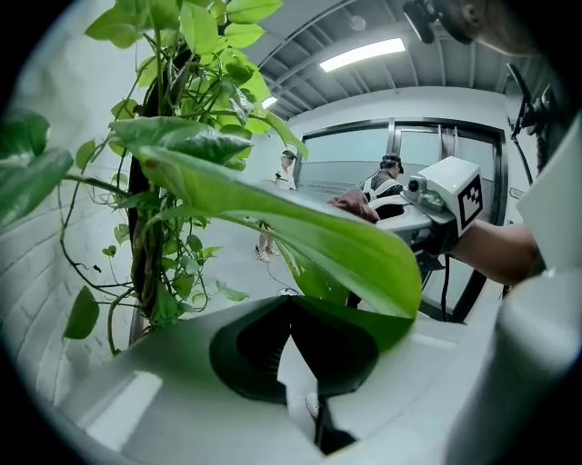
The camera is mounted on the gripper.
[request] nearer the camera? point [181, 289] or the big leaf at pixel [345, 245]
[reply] big leaf at pixel [345, 245]
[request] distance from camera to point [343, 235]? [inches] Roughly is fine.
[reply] 4
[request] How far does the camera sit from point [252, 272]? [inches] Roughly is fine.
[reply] 68
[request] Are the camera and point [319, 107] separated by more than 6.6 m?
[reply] no
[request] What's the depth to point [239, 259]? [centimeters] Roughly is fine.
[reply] 194
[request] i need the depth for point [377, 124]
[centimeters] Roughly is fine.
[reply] 177
